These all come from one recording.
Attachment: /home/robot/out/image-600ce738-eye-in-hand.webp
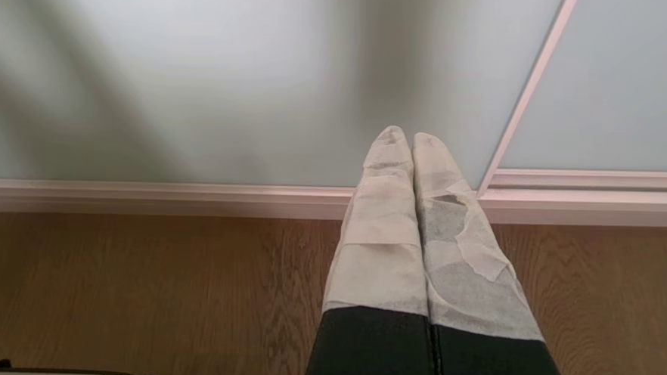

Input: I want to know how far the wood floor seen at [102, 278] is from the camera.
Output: 81 cm
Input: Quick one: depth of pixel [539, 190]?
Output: 75 cm
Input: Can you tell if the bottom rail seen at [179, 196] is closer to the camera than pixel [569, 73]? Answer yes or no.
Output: no
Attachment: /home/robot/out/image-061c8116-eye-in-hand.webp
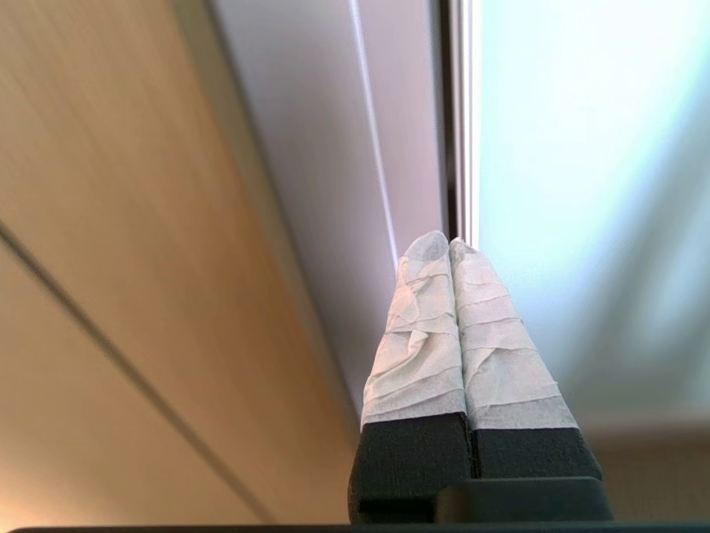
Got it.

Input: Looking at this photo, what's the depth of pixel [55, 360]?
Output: 37 cm
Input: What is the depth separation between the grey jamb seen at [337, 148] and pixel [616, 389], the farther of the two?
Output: 34 cm
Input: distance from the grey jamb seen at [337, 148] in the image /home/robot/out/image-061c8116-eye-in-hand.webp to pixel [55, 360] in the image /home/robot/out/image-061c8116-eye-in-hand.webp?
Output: 26 cm
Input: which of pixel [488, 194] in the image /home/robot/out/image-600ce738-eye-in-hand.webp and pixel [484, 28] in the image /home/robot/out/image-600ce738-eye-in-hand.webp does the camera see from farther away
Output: pixel [488, 194] in the image /home/robot/out/image-600ce738-eye-in-hand.webp
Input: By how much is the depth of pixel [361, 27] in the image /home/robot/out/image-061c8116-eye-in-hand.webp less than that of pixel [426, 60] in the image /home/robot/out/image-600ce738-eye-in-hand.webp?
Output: 18 cm
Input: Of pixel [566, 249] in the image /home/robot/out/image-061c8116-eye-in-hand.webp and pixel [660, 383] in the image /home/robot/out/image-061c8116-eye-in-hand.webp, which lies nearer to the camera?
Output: pixel [566, 249] in the image /home/robot/out/image-061c8116-eye-in-hand.webp
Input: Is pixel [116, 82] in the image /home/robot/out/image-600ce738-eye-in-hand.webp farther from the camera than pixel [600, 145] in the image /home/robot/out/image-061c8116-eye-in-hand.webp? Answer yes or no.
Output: yes
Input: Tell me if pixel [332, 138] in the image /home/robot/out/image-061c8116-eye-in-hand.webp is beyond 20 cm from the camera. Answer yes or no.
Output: yes
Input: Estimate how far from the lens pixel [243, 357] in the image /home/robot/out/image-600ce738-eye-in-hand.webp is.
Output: 74 cm
